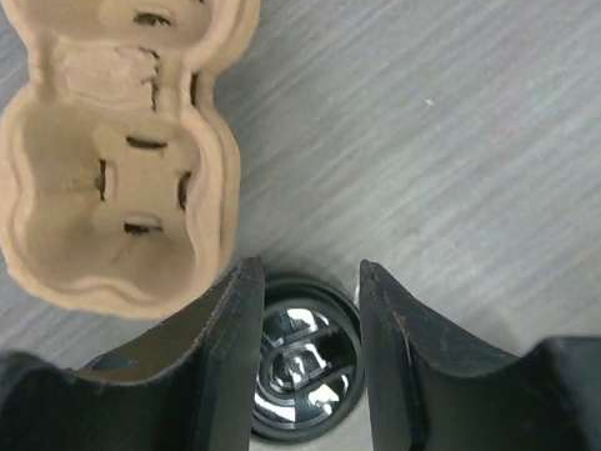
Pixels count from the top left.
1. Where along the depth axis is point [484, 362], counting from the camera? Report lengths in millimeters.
~72 millimeters.
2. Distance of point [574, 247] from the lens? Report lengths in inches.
~10.6 inches.
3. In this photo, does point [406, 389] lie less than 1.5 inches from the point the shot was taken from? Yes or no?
No.
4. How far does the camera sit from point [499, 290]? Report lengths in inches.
~10.9 inches.
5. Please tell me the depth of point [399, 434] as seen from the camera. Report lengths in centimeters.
~7.7 centimeters.
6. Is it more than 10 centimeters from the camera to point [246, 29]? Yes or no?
Yes.
